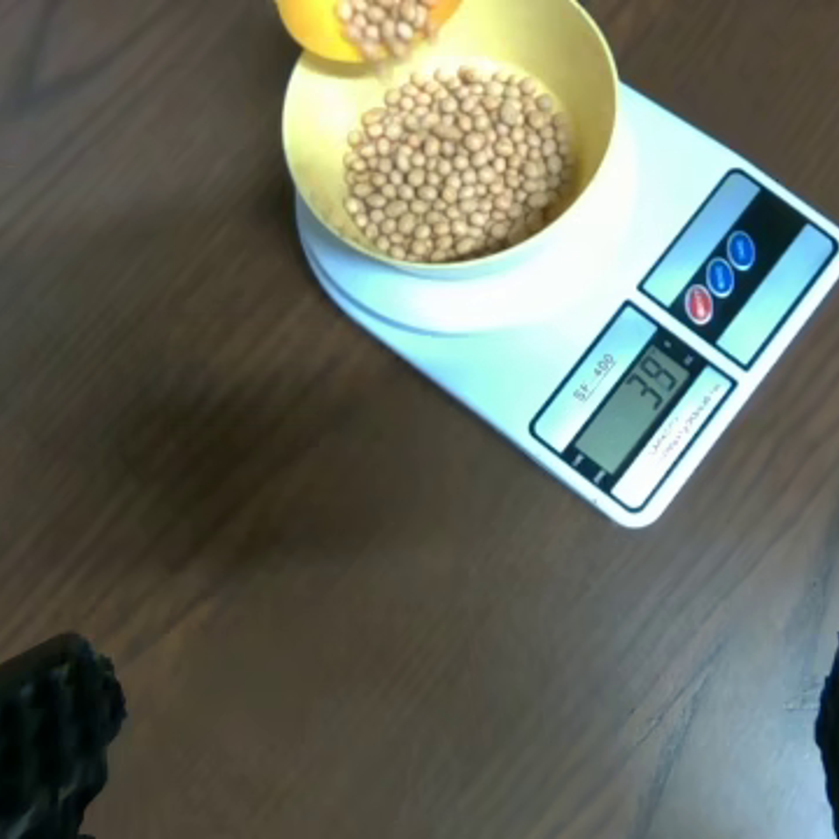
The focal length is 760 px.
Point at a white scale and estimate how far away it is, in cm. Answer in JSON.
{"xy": [611, 346], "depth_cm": 30.3}
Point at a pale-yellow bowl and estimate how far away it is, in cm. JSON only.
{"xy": [532, 36], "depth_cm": 28.7}
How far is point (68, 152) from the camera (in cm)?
37.6
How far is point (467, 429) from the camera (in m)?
0.32
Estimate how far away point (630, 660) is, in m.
0.30
